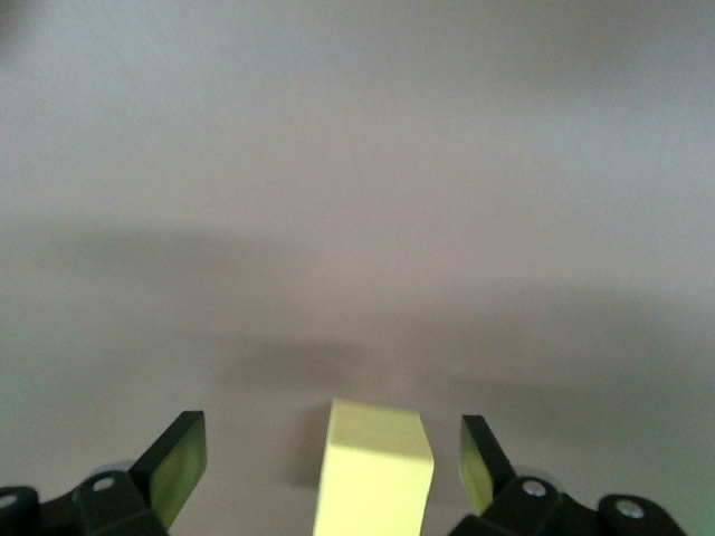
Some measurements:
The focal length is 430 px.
depth order pixel (429, 439) vs pixel (483, 57) - farther	pixel (429, 439)
camera depth of the yellow block at (373, 469) (mm)	243
pixel (382, 67) or pixel (460, 401) farther away	pixel (460, 401)
